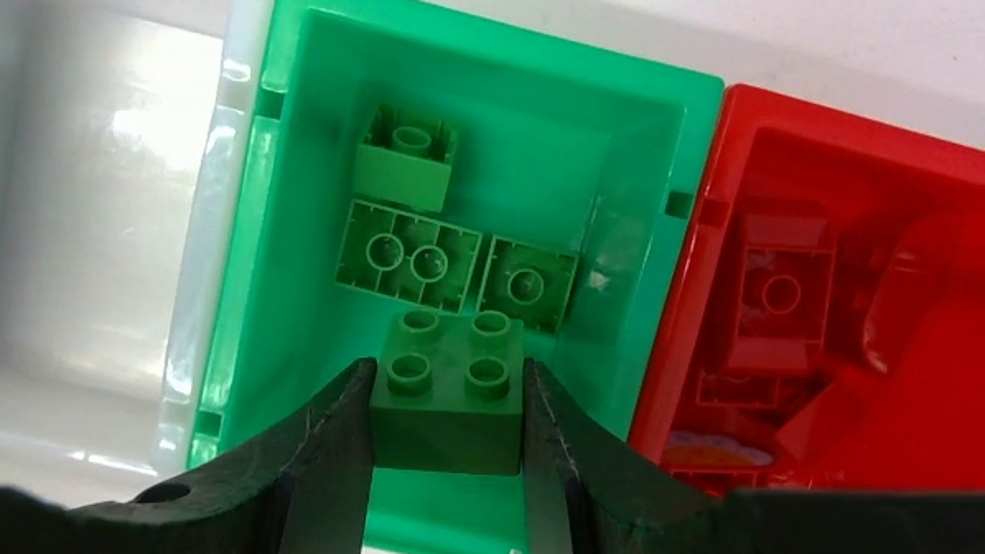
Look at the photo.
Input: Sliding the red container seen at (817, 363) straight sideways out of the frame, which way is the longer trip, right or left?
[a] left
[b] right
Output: [a] left
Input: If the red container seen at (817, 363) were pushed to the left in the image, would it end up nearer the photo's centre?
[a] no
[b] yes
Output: [b] yes
